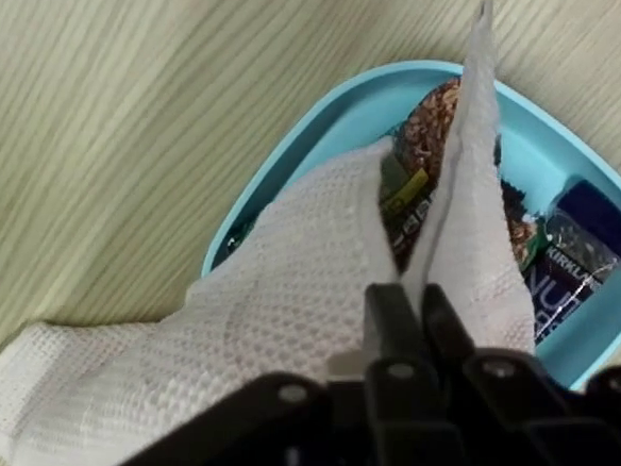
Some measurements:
<question>Distance between point (34, 54) and point (94, 30) please
(Unit: mm) No need to be exact. Say it as you would aloud.</question>
<answer>thirty-one millimetres</answer>
<question>Distance between point (13, 423) and point (610, 211) please
(Unit: mm) No need to be exact. Say it as you would aloud.</question>
<answer>three hundred twenty-seven millimetres</answer>
<question>Distance between point (416, 138) and point (413, 0) please
(Unit: mm) No need to be exact. Say it as you would aloud.</question>
<answer>sixty-four millimetres</answer>
<question>Let me know how far beyond point (34, 54) point (13, 423) sits along the viewing direction. (Unit: mm) No need to be exact. Say it as you would aloud.</question>
<answer>sixty-seven millimetres</answer>
<question>Going by depth from the camera, is point (610, 211) the nearer one relative to point (526, 380)?</question>
<answer>no</answer>
<question>For this image, determine the depth of point (413, 0). (Unit: mm) No need to be exact. Say it as you would aloud.</question>
<answer>three hundred forty-five millimetres</answer>
<question>what is distance of point (94, 30) to the camera
(Unit: mm) No need to be exact. Say it as you would aloud.</question>
<answer>three hundred forty-nine millimetres</answer>
